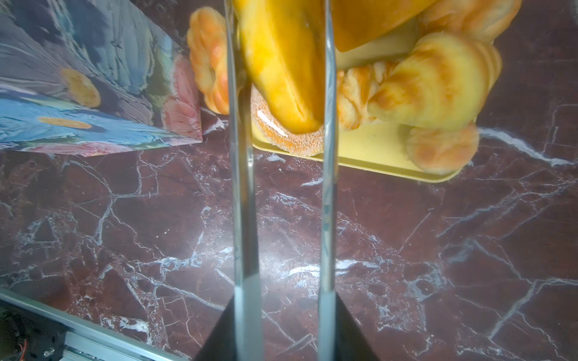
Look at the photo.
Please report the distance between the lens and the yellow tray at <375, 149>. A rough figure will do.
26 cm
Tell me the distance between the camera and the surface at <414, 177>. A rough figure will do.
24 cm
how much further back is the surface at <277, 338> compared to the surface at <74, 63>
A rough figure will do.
15 cm
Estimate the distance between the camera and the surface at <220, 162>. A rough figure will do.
29 cm
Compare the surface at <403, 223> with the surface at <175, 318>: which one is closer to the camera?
the surface at <403, 223>
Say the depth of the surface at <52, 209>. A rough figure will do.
34 cm
